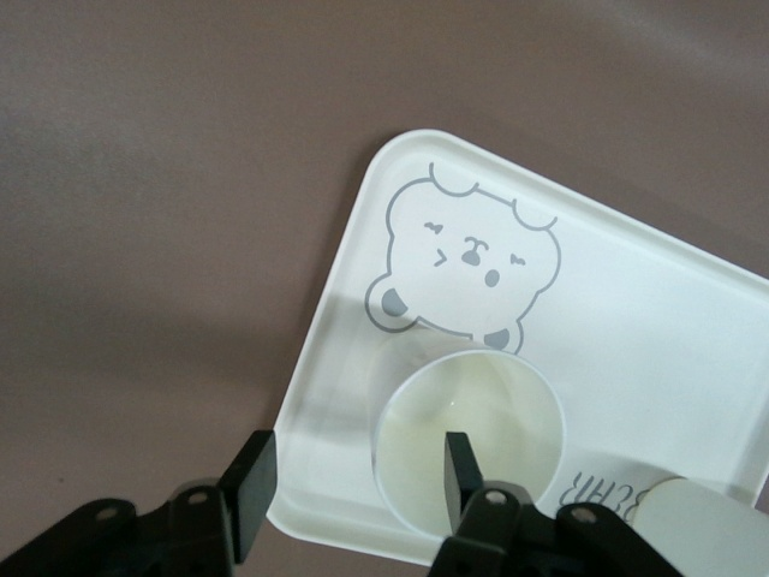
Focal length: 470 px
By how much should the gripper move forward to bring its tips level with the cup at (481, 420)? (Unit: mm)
About 79mm, forward only.
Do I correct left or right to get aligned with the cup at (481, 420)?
Right for the cup at (481, 420).
